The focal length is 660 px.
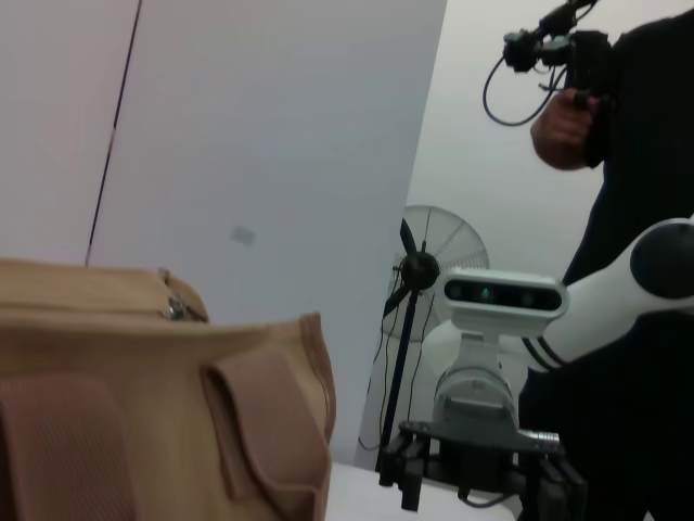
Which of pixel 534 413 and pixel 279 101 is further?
pixel 534 413

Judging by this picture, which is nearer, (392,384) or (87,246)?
(87,246)

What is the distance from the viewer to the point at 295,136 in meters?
0.869

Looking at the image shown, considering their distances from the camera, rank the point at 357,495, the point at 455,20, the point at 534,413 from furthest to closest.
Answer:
the point at 455,20 → the point at 534,413 → the point at 357,495

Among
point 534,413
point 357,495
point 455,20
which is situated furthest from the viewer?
point 455,20

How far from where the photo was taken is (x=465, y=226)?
9.095 feet

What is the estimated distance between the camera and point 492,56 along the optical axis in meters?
2.689

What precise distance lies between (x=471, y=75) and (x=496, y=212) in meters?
0.576

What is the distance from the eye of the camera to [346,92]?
863 millimetres

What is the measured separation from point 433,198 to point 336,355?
2.021m

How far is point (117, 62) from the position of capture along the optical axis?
0.869 meters

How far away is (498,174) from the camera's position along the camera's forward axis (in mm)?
2780

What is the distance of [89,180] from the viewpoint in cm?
85.7

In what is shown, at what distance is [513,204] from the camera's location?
2.781 metres

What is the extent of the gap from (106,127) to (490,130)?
214.8cm

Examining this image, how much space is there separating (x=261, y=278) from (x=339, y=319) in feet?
0.382

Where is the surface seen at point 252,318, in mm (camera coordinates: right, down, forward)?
(-116, 73, 872)

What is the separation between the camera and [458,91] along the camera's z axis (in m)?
2.770

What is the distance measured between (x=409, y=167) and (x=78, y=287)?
0.620m

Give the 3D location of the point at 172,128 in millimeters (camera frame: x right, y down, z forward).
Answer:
(-222, -180, 885)

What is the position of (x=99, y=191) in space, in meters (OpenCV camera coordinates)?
(-0.320, -0.096, 0.885)

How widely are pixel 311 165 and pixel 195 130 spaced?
163mm

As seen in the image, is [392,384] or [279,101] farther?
[392,384]
